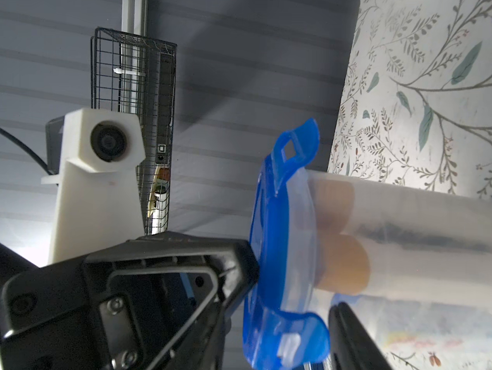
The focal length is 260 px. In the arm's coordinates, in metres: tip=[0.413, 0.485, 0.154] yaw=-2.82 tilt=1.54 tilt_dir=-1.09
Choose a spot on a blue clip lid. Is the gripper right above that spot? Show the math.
Blue clip lid: at (269, 245)
Going straight down, the gripper lands at: (382, 329)
Offset right in the picture ≈ 0.017 m, ignoring height (the point only appears left of the landing spot because of the viewpoint)
Offset up in the picture ≈ 0.014 m
Picture right, in the arm's axes = (cos(yaw), sin(yaw)) = (cos(-2.82), sin(-2.82)) = (-0.949, -0.316)
Picture up, in the arm's axes = (-sin(yaw), cos(yaw)) = (0.316, -0.949)
Move = offset right × picture right + offset up × picture up = 0.017 × (-0.949, -0.316) + 0.014 × (0.316, -0.949) = (-0.012, -0.019) m
New position = tip + move = (0.413, 0.485) + (-0.012, -0.019) = (0.401, 0.466) m
Length of the move = √((-0.012)² + (-0.019)²) = 0.022 m
Lined up (within 0.02 m)? 0.022 ≥ 0.02, so no
